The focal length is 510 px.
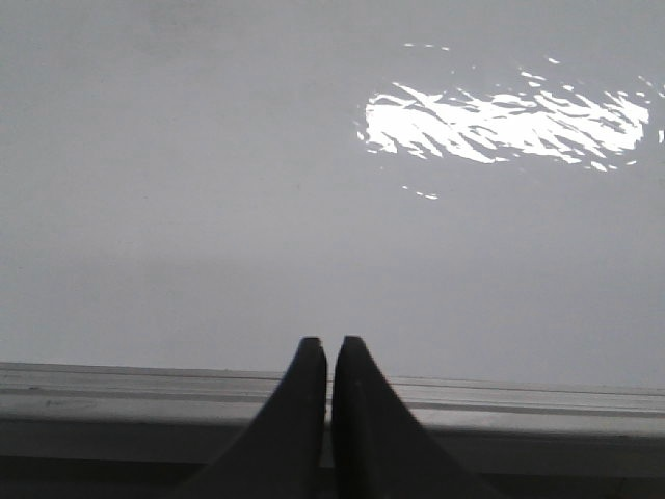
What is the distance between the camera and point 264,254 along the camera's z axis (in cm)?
21.3

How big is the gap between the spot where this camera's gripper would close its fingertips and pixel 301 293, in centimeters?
9.3

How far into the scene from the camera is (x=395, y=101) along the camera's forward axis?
23.5cm

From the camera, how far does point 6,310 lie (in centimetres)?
20.3

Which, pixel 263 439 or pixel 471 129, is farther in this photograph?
pixel 471 129

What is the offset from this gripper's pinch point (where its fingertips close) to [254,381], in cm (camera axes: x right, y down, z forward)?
(-3.0, 2.5, 8.0)

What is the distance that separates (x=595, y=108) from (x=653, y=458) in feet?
0.480

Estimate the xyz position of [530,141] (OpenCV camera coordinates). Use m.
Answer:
(0.088, -0.039, 0.230)

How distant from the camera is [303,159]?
8.91 inches

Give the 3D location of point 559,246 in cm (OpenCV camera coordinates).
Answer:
(9.5, 0.8, 21.6)

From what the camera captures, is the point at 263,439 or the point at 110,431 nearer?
the point at 263,439

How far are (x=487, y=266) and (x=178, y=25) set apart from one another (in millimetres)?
179

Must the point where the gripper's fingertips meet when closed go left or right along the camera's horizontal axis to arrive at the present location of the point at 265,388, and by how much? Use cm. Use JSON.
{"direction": "left", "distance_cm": 2.5}

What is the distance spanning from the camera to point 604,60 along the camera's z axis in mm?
242

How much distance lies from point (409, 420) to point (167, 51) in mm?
213

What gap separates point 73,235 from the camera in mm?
212

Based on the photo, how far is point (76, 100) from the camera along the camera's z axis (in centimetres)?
23.0

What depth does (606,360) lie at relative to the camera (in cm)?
20.4

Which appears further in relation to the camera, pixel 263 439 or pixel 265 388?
pixel 265 388

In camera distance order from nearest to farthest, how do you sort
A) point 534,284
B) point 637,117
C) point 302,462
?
point 302,462 → point 534,284 → point 637,117

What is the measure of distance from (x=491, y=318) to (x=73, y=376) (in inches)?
6.34

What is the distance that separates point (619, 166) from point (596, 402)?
0.102 metres

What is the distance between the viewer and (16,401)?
0.587 feet

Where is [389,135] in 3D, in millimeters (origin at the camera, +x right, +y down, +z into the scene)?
(25, -42, 231)

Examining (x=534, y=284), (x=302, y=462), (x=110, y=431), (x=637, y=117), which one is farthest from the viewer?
(x=637, y=117)

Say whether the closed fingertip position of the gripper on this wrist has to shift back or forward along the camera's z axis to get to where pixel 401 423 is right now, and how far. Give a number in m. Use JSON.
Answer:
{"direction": "back", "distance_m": 0.037}

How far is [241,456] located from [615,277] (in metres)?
0.193
